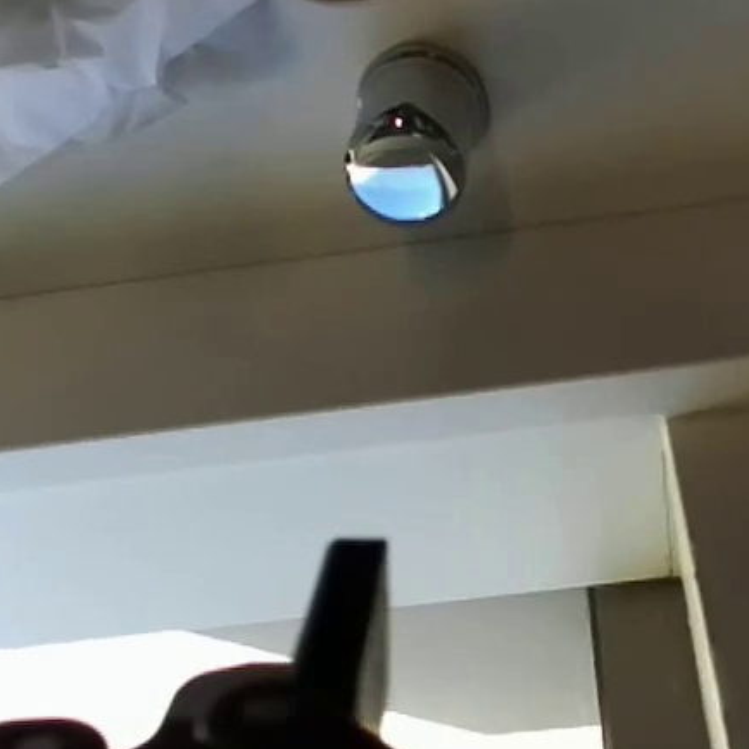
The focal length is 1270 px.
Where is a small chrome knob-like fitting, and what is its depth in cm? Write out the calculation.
Pixel: (421, 94)
Edge pixels: (357, 122), (475, 146)
Size in the image = √((475 − 357)² + (146 − 122)²) = 120 px
True size ≈ 4.0 cm
Distance from the camera = focal length × true size / size in the image = 1270 × 4.0 / 120 = 42.3 cm
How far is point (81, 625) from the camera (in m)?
0.502
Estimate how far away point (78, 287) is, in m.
0.507
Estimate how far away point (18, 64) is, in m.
0.407
